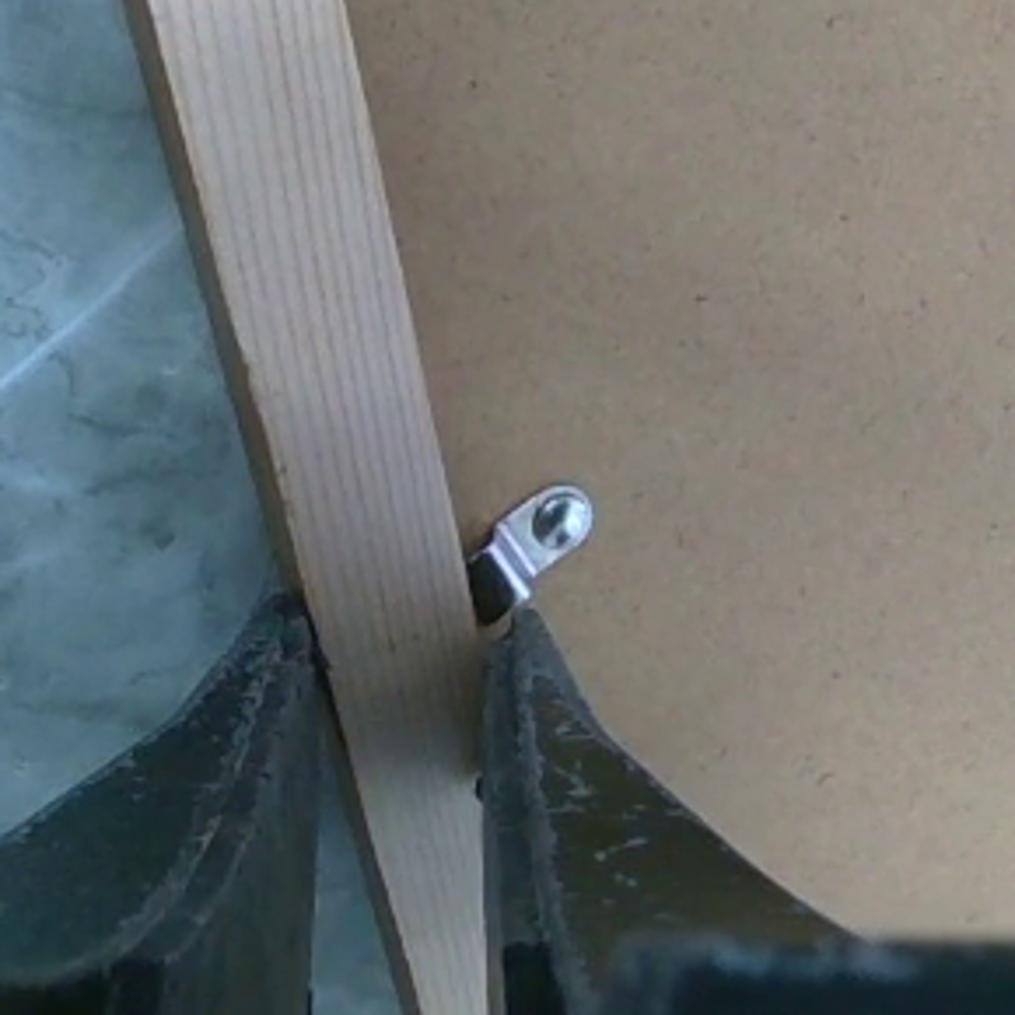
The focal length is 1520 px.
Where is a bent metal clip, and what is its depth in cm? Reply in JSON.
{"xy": [544, 537], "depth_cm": 15.7}
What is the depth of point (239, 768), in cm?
10.0
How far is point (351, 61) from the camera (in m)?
0.127
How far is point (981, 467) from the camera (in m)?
0.175
